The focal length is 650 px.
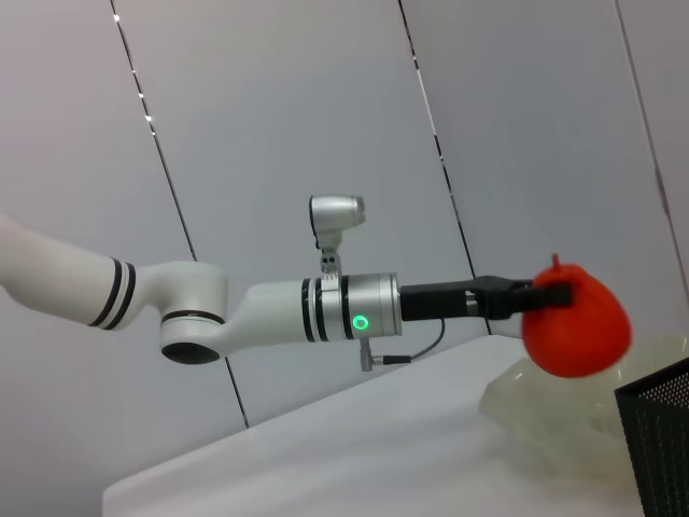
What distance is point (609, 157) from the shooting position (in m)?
0.69

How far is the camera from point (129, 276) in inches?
22.35

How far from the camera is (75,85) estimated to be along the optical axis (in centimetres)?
83.6

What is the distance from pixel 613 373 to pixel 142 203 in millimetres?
603

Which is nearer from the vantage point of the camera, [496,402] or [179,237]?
[496,402]

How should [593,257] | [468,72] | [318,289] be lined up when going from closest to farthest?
[318,289], [593,257], [468,72]

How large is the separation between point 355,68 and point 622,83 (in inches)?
16.47

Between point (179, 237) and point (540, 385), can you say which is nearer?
point (540, 385)

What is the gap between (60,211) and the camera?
82.9cm

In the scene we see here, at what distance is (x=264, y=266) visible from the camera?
919 mm

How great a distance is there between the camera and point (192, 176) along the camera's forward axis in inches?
34.76

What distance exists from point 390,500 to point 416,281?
45.4 centimetres

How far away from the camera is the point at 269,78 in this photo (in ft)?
3.00

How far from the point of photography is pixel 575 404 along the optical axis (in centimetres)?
61.9

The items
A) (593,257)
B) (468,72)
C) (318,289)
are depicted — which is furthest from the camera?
(468,72)

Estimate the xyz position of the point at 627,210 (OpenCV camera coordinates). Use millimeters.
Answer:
(288, -52, 688)

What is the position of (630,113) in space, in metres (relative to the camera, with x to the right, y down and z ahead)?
(0.273, -0.144, 0.646)

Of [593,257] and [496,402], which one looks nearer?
[496,402]

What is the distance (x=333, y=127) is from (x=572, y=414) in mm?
527

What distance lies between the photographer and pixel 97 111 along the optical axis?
33.21 inches

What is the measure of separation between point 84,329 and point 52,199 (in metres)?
0.17

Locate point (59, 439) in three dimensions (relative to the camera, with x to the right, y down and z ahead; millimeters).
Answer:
(-368, 227, 830)

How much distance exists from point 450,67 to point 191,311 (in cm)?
53.6
